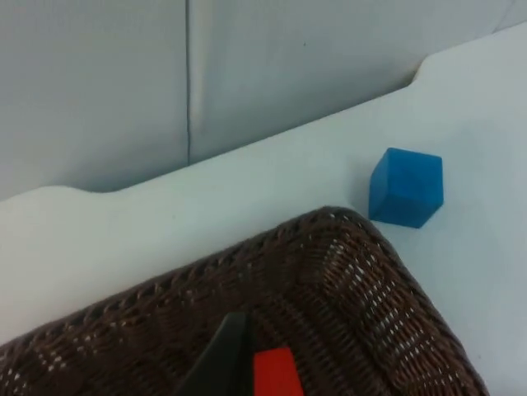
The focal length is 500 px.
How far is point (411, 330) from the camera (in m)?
0.360
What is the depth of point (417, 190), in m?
0.422
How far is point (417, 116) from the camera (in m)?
0.529
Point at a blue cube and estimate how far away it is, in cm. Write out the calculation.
Location: (407, 187)
Opposite edges: (369, 181), (443, 195)
Size in the image = √((443 − 369)² + (195 − 181)²) = 75 px
Real size ≈ 6.9 cm
Distance from the camera = focal length × real size ÷ size in the image = 500 × 6.9 ÷ 75 = 46.0 cm
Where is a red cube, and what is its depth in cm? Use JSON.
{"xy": [276, 375], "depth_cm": 31.6}
